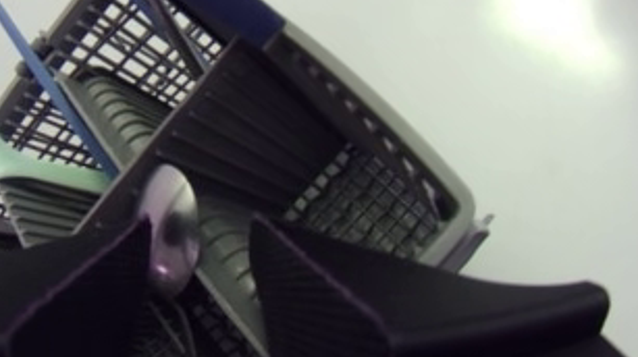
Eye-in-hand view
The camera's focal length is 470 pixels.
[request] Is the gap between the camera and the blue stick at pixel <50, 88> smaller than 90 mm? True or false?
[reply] False.
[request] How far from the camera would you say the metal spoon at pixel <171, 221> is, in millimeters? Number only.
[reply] 125
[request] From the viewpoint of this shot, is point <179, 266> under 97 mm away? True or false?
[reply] False.
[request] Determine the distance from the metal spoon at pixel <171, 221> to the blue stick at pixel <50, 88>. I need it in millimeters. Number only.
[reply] 77
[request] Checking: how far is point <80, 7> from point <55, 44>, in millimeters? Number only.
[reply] 18
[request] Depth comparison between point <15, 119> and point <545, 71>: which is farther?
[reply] point <545, 71>
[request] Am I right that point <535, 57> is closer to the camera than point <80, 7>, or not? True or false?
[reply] False.
